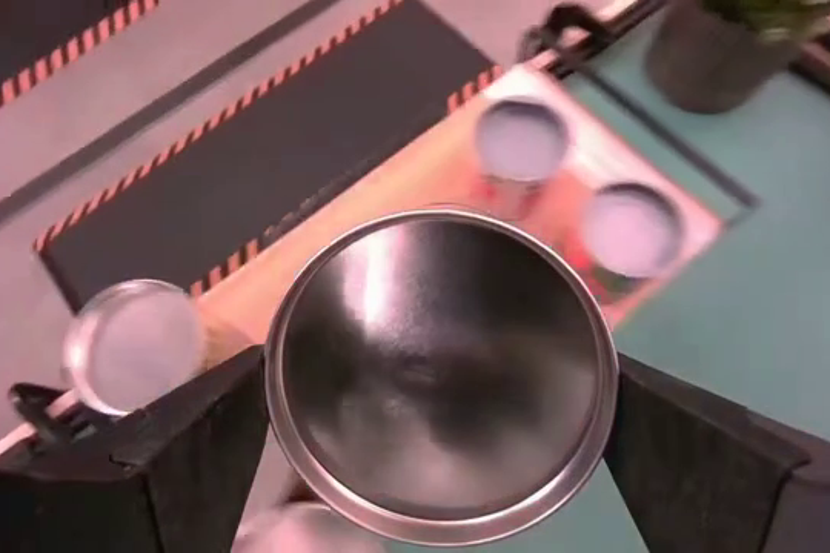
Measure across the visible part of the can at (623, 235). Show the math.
True size ~ 6.0 cm
Edges: (592, 197), (657, 277)
Apparent size = sqrt((657 - 592)**2 + (277 - 197)**2) = 103 px
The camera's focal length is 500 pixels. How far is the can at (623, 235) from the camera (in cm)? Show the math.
Depth = focal length * true size / apparent size = 500 * 6.0 / 103 = 29.1 cm
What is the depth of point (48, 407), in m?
0.47
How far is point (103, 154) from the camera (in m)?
1.56
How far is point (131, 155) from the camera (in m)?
1.55
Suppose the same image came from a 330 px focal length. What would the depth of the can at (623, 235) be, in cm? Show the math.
Depth = focal length * true size / apparent size = 330 * 6.0 / 103 = 19.2 cm
